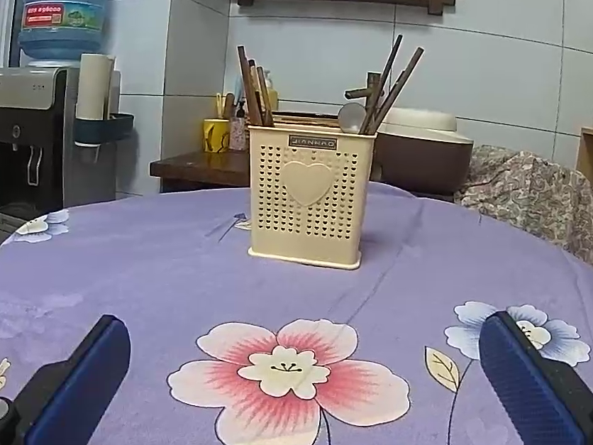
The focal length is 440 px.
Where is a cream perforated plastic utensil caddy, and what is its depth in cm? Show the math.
Location: (309, 174)
Edges: (251, 188), (364, 202)
Size in the image = √((364 − 251)² + (202 − 188)²) = 114 px
Real size ≈ 12.9 cm
Depth = focal length × real size ÷ size in the image = 440 × 12.9 ÷ 114 = 49.8 cm
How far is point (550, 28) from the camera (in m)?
1.240
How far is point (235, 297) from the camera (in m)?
0.407
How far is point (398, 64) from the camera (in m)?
1.395
